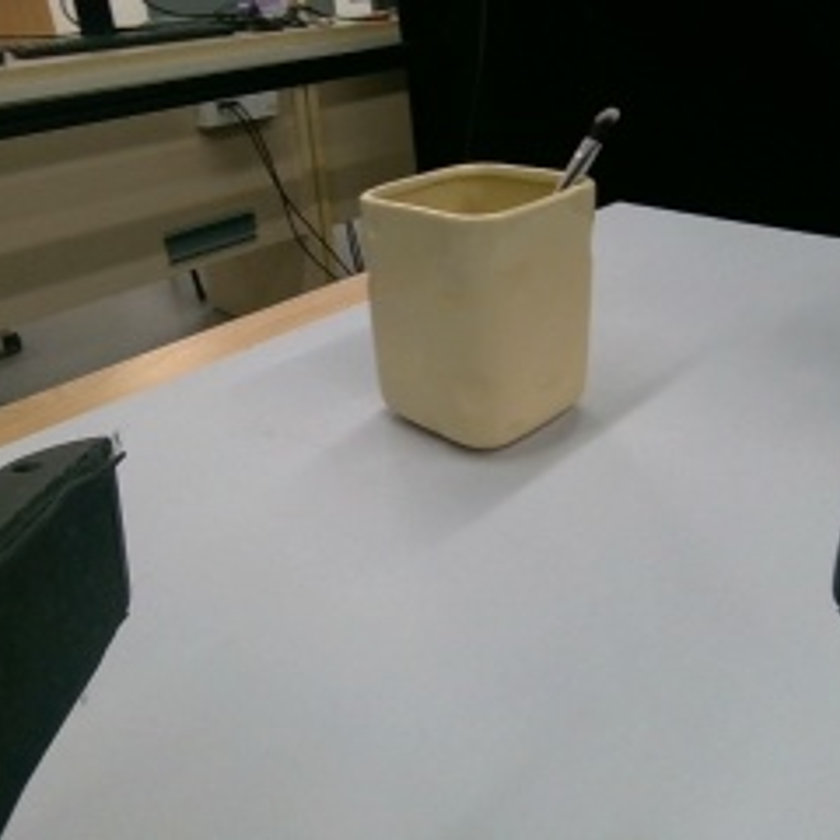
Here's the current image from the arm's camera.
Once the photo is flipped left to right, which side of the frame holds the pen at pixel <579, 169>, left or right? -> left
Rotate the picture 90 degrees anticlockwise: which edge, top or bottom, is the pen at pixel <579, 169> now closer to? -> top
